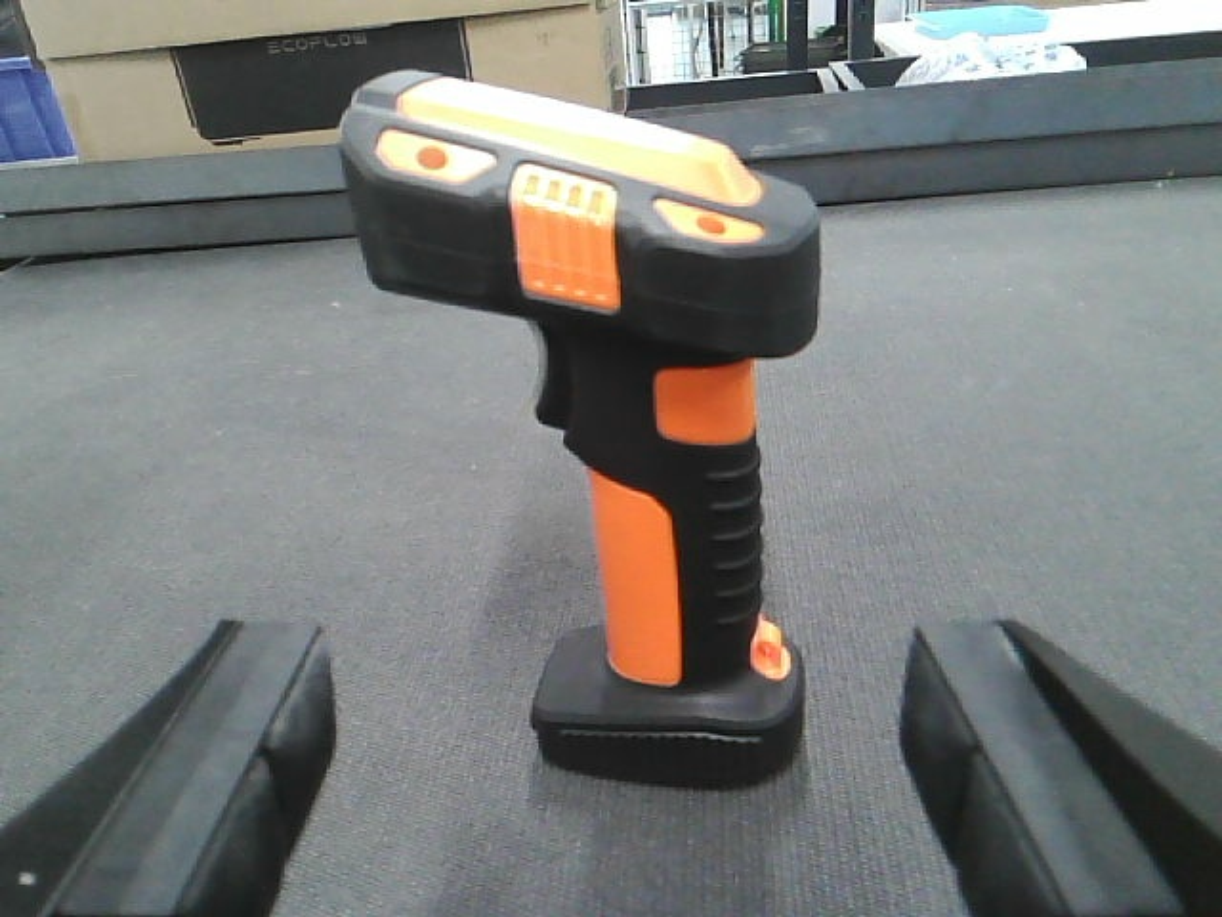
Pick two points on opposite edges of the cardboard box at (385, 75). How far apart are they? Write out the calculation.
Real size ≈ 48.5 cm
Endpoints: (59, 96), (622, 61)
Size in pixels = √((622 − 59)² + (96 − 61)²) = 564 px
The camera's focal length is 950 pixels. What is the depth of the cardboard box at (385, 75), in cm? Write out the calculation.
Depth = focal length × real size / size in pixels = 950 × 48.5 / 564 = 81.7 cm
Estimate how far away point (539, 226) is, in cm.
18.9
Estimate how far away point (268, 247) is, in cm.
82.4
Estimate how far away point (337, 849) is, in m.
0.253
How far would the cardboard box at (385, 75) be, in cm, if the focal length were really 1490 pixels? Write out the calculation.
Depth = focal length × real size / size in pixels = 1490 × 48.5 / 564 = 128.1 cm
